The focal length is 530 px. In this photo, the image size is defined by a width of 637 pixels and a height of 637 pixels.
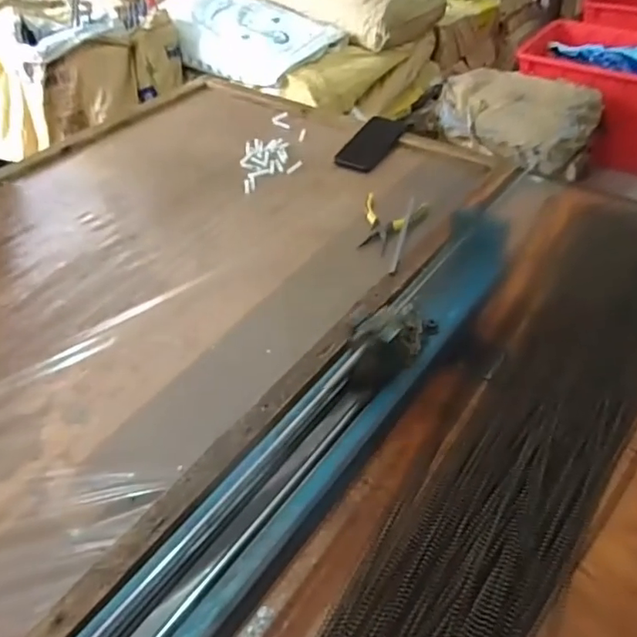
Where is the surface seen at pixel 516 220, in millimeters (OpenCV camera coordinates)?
(330, -162, 871)

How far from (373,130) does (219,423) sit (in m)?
0.671

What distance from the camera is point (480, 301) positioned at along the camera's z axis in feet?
2.069

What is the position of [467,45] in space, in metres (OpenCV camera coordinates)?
(0.721, -1.310, 2.530)

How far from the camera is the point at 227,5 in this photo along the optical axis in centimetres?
208.7

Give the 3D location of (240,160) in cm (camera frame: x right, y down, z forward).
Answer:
(-14.8, -30.6, 103.7)

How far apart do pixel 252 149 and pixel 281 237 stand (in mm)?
294

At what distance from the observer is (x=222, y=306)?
759 millimetres

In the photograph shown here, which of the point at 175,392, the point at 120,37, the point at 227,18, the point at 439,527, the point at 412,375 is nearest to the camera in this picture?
the point at 439,527

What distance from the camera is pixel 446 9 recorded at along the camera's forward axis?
2.185 metres

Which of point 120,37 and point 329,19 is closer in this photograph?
point 120,37

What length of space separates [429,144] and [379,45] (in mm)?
1142

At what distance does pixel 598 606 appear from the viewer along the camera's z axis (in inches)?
17.57

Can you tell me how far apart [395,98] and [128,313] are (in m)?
1.695

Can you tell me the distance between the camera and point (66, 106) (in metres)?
1.813

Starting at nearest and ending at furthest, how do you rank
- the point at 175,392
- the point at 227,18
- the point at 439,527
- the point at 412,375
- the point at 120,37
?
the point at 439,527 < the point at 412,375 < the point at 175,392 < the point at 120,37 < the point at 227,18

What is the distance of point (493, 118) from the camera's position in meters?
1.914

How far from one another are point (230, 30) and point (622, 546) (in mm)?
2064

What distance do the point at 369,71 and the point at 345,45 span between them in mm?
175

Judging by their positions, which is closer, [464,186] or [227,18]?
[464,186]

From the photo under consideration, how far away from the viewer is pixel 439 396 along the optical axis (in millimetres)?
620

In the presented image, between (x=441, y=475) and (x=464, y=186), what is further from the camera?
(x=464, y=186)

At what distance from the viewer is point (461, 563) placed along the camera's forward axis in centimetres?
47.0
